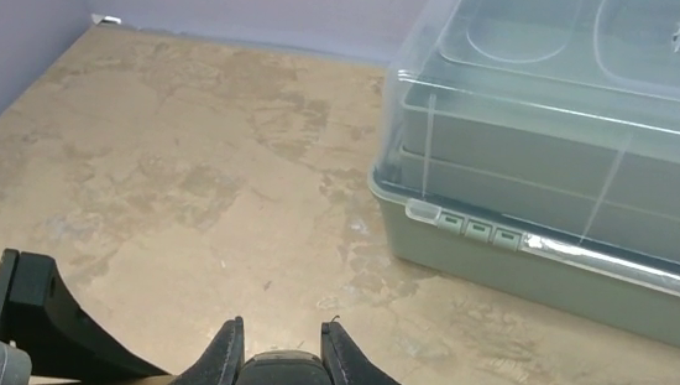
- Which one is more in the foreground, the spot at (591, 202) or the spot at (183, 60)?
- the spot at (591, 202)
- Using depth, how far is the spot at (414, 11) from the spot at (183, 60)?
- 31.9 cm
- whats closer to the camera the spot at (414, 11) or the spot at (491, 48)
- the spot at (491, 48)
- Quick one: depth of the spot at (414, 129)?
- 37.1 cm
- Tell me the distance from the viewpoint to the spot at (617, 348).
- 43.9 cm
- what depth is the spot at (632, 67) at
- 33.3 cm
